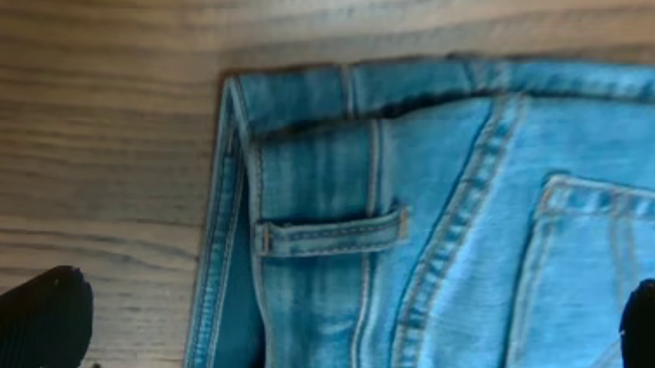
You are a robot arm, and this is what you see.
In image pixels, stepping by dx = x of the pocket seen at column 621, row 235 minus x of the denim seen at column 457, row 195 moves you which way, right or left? right
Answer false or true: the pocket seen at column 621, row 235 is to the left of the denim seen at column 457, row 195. false
